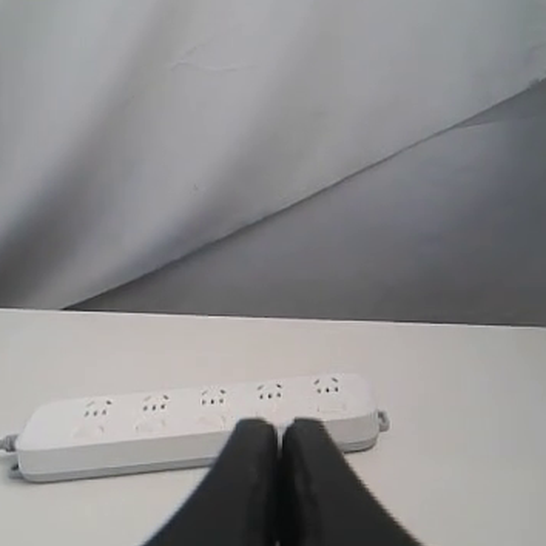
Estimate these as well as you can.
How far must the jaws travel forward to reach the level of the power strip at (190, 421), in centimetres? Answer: Around 36.2 centimetres
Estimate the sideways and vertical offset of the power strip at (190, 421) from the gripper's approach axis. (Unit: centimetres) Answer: Left 5.2 centimetres; down 18.8 centimetres
